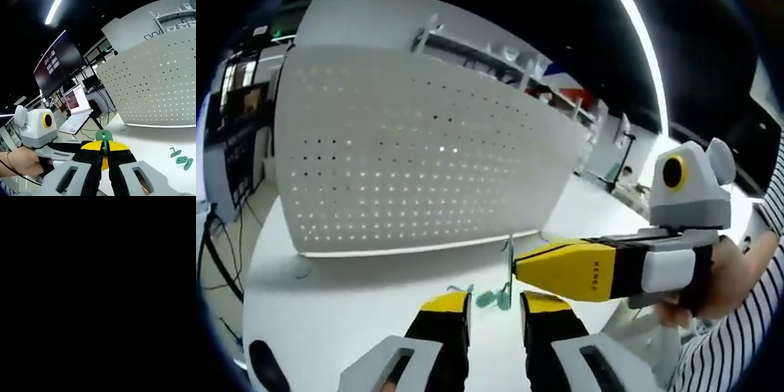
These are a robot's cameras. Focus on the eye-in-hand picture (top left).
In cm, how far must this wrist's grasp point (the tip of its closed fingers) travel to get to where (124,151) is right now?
5.6

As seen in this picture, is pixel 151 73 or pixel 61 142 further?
pixel 151 73

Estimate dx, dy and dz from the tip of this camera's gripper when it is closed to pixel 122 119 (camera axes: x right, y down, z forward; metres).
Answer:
(0.125, 0.067, 0.368)

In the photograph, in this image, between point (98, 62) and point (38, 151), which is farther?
point (98, 62)

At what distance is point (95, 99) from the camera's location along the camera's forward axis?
275.8 centimetres

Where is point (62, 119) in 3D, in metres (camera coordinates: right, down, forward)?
(-1.769, 1.038, 3.910)

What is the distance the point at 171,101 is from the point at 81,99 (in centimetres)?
63.4

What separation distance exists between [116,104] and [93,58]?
4.291 m

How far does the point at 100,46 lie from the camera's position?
358.7cm

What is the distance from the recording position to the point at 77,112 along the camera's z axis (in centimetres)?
82.2

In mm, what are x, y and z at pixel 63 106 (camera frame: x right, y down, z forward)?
(-1817, 408, 4281)

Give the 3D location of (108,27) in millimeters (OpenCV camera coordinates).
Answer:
(309, -2352, 2173)

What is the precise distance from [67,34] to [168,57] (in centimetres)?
60.9

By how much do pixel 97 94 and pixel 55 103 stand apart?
2822 mm

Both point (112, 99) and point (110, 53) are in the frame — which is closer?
point (112, 99)

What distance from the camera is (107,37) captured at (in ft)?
7.781

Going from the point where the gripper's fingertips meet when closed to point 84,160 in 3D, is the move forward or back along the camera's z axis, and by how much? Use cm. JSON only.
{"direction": "back", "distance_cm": 6.7}

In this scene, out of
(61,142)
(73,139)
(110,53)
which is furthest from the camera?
(110,53)

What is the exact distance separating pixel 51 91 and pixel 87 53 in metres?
4.143

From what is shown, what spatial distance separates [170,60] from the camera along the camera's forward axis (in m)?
0.173

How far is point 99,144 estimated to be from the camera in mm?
88

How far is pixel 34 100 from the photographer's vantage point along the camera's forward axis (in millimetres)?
4796

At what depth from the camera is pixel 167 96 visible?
0.238 meters

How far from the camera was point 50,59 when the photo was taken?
0.584 meters

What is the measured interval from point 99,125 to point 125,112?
1.735ft

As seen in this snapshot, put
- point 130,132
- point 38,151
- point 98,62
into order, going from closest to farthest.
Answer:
1. point 38,151
2. point 130,132
3. point 98,62

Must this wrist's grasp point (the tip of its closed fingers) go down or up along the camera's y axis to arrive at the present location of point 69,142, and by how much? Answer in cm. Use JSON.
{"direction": "down", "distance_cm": 2.9}
